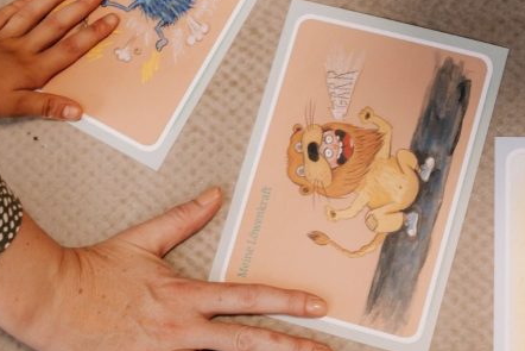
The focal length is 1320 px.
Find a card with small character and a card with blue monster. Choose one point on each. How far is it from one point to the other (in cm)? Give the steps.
Card with small character: at (361, 171), depth ≈ 83.8 cm
Card with blue monster: at (155, 10), depth ≈ 86.7 cm
Difference in the image plane ≈ 17.2 cm
Depth difference = 86.7 − 83.8 = 2.9 cm
Straight-line distance = √(difference in the image plane² + depth difference²) = √(17.2² + 2.9²) = 17.4 cm
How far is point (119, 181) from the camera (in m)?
0.865
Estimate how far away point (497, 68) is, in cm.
84.2
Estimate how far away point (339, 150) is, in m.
0.840
